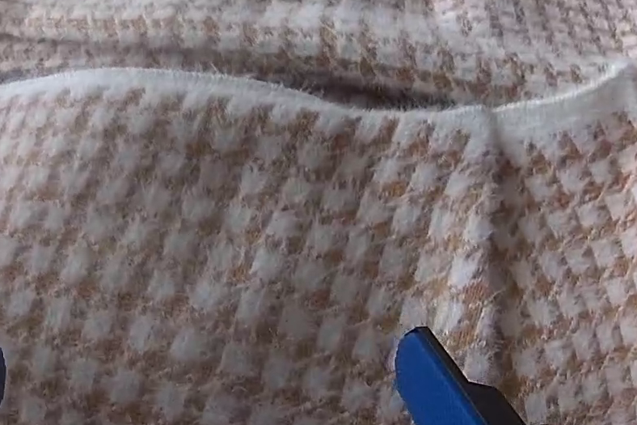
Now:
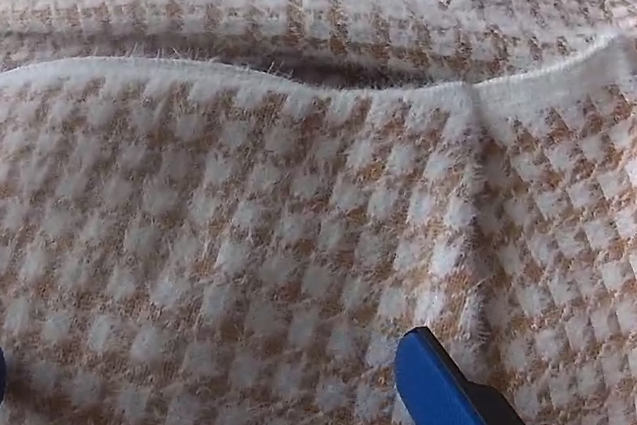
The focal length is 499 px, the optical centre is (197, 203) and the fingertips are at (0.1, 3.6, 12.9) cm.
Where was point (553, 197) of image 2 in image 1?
[563, 216]
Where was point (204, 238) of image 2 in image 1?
[241, 245]
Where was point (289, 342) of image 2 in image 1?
[319, 345]
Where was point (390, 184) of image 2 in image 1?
[413, 200]
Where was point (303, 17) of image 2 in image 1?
[335, 39]
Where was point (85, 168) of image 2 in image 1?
[126, 175]
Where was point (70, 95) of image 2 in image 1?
[111, 103]
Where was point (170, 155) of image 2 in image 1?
[208, 166]
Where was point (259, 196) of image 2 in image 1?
[291, 207]
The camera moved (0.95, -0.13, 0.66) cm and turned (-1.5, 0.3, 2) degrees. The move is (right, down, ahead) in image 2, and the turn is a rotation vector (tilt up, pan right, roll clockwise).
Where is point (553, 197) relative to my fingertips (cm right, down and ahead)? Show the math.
In image 1: (563, 216)
Lens distortion: too large to triangulate
Depth ≈ 11.8 cm
Right of the camera ≈ 10.4 cm
Down from the camera ≈ -0.2 cm
From the fingertips = (right, down, depth) − fingertips = (10.4, -0.2, 11.8) − (0.1, 3.6, 12.9) = (10.3, -3.8, -1.1) cm
Between the fingers? no
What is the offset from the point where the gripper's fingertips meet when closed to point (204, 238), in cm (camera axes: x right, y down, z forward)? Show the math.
In image 1: (241, 245)
Lens distortion: small
Without the rotation = (241, 245) rotated by (1.5, -0.3, -2) degrees = (239, 230)
Parallax in x = 239 − 204 = 35 px
Pixels from centre = 239 − 197 = 42 px
Depth = (focal length × move right − pixels from centre × move ahead) / parallax = (499 × 0.95 − 42 × 0.66) / 35 = (474.05 − 27.72) / 35 = 446.33 / 35 = 12.8 cm
Right of the camera = (x − centre x) × depth / focal length = (204 − 197) × 12.8 / 499 = 0.2 cm
Down from the camera = (y − centre y) × depth / focal length = (238 − 203) × 12.8 / 499 = 0.9 cm
From the fingertips = (right, down, depth) − fingertips = (0.2, 0.9, 12.8) − (0.1, 3.6, 12.9) = (0.1, -2.7, -0.1) cm
Between the fingers? no
